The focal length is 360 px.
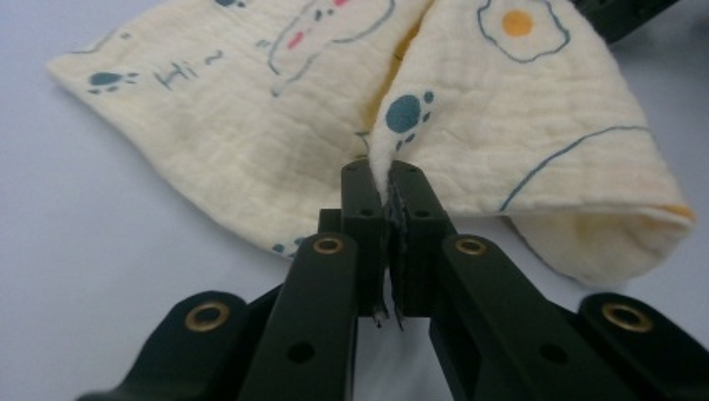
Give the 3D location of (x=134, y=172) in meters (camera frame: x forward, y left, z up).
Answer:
(0.120, 0.073, 0.009)

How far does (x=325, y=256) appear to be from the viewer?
7.1 centimetres

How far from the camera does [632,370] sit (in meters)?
0.050

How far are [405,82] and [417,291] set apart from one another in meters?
0.054

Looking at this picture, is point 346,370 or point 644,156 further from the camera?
point 644,156

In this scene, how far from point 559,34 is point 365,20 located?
0.171 feet

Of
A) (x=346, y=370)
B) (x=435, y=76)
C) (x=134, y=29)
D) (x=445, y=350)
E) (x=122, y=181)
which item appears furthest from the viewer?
(x=134, y=29)

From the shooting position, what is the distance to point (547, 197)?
0.088 meters

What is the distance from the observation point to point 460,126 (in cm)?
10.1

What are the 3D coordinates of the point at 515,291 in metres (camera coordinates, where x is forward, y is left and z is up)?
(0.061, -0.028, -0.016)

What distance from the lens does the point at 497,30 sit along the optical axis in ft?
0.321

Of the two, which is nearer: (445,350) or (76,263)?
(445,350)

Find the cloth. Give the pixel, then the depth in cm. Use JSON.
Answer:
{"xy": [517, 151], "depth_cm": 9.5}

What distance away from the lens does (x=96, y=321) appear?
0.099 metres

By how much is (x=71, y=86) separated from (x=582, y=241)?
0.592 feet

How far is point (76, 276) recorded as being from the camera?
104 millimetres

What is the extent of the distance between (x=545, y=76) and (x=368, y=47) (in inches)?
1.89

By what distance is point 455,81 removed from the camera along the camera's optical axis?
0.098 metres
